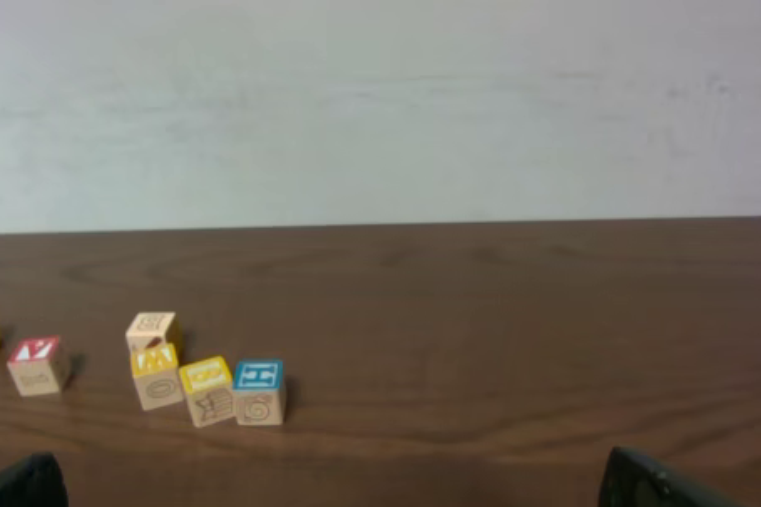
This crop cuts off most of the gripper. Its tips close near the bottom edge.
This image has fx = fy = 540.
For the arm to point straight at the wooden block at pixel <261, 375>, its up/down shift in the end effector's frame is 11.4cm down.
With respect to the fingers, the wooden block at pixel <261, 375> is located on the left.
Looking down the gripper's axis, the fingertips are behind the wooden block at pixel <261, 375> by 21.8cm.
